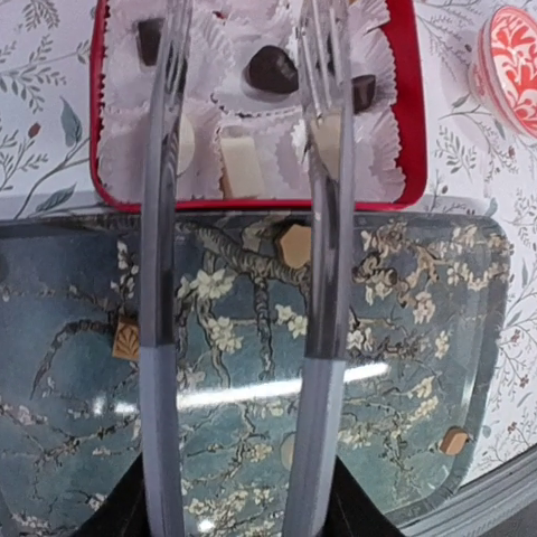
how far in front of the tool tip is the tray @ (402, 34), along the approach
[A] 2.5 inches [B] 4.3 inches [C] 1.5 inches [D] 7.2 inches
D
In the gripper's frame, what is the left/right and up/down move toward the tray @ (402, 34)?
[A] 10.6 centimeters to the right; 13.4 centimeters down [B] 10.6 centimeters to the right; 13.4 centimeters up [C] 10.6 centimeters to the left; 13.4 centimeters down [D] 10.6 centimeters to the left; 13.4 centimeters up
B
